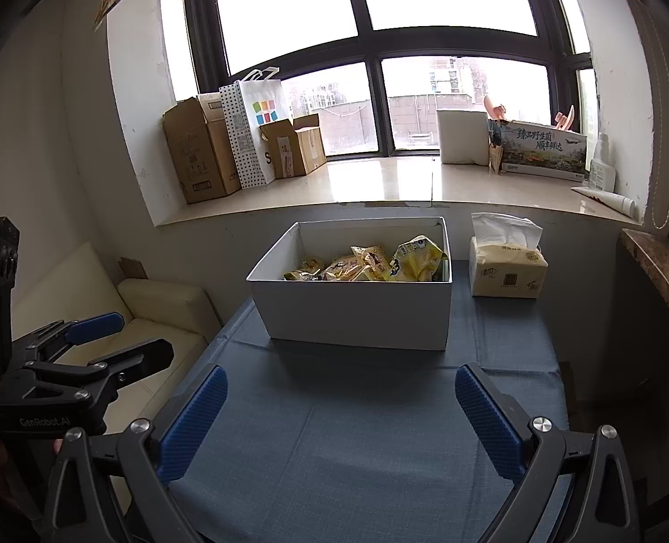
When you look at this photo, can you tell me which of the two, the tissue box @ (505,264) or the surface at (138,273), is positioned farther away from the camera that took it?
The surface at (138,273).

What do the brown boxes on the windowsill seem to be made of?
Cardboard

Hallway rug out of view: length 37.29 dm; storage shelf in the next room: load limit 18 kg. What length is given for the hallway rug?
37.29 dm

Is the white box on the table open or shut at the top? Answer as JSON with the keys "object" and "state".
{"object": "white box", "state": "open"}

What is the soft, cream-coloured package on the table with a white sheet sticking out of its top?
A pack of tissues

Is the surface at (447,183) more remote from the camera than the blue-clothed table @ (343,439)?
Yes.

